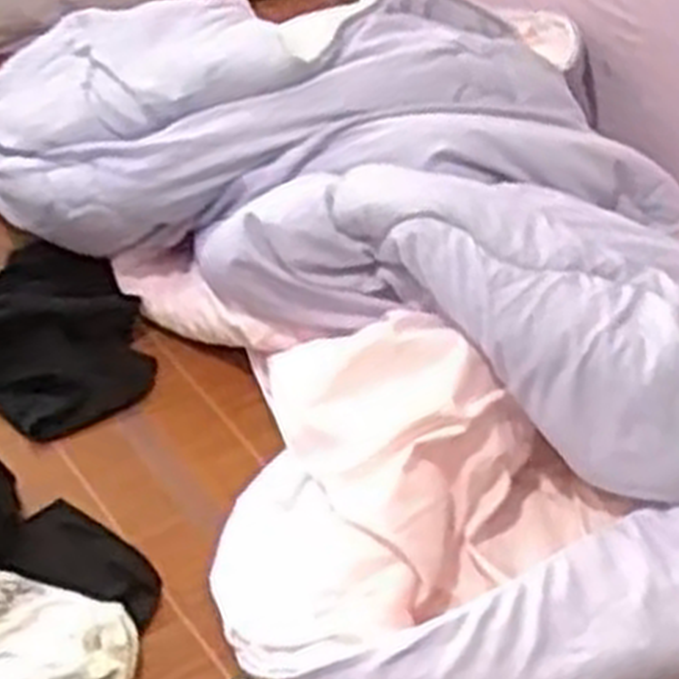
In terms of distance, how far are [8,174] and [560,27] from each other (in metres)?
0.727

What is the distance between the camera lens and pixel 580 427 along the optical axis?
1.093 meters

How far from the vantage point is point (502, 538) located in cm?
119.4

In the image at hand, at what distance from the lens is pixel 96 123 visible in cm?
139.5

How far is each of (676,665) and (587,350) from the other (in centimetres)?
28.3

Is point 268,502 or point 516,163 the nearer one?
point 268,502

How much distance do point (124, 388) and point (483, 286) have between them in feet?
1.561

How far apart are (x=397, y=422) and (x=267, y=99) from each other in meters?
0.390

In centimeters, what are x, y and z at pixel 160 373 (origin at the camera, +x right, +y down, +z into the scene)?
(-19.3, 3.8, 142.3)

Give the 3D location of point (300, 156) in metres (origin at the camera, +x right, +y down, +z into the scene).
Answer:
(-0.039, -0.193, 1.339)

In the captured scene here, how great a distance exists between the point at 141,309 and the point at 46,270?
182mm

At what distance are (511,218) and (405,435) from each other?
9.74 inches

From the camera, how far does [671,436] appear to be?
1075 millimetres

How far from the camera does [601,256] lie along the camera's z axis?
1189 mm

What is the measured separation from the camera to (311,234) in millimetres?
1233

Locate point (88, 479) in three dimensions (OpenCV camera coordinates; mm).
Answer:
(-267, 151, 1407)

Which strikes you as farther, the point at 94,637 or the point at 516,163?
the point at 516,163

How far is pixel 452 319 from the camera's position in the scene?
116.6cm

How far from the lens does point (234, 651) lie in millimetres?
1117

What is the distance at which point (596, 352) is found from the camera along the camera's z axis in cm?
110.2
